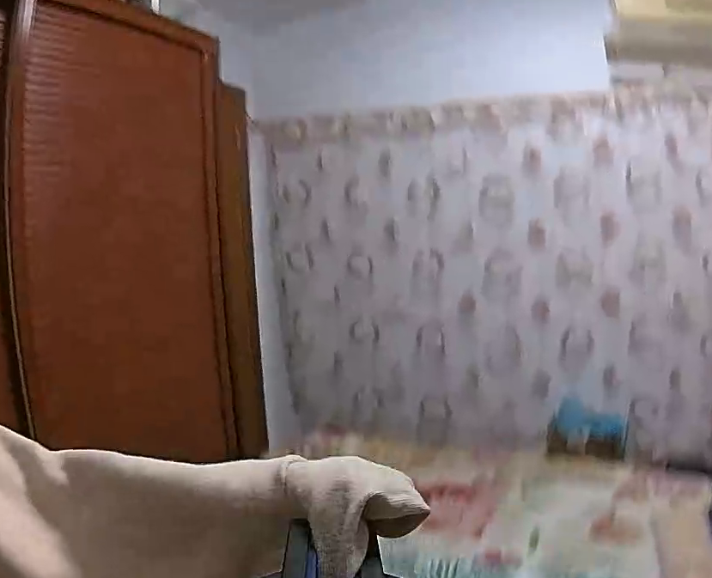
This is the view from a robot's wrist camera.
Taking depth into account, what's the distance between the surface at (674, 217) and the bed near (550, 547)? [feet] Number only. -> 4.9
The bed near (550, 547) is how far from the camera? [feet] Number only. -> 3.3
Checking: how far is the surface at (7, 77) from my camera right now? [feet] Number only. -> 3.0
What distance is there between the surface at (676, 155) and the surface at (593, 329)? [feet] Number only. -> 2.7
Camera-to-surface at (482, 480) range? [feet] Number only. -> 4.5
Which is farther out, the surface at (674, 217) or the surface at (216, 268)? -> surface at (674, 217)
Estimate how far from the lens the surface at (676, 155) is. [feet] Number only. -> 6.1
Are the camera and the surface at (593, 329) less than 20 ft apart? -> yes
